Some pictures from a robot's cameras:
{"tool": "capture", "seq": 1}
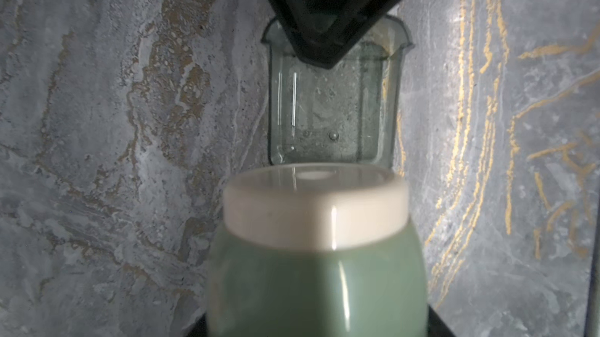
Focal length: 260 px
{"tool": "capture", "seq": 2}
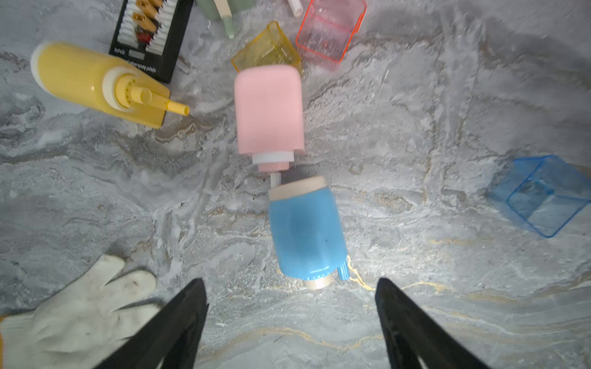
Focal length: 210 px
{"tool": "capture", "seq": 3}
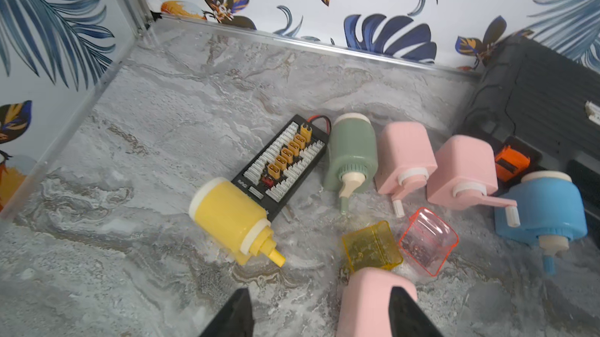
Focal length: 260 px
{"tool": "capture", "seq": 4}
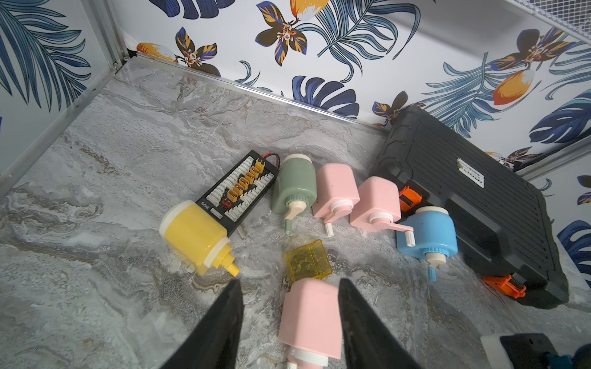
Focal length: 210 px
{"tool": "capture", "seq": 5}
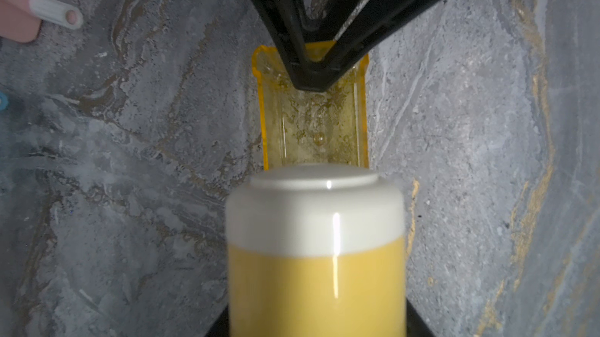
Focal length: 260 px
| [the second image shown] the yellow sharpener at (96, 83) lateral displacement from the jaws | 16 cm to the left |
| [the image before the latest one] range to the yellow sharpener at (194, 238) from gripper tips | 16 cm |
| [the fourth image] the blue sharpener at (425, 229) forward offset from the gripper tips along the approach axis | 20 cm |
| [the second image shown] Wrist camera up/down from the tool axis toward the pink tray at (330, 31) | up |
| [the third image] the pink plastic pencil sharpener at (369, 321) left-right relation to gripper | right |
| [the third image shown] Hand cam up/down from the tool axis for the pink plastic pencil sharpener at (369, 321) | down |
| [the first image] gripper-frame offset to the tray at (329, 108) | 0 cm to the right, then 5 cm up, then 6 cm forward |
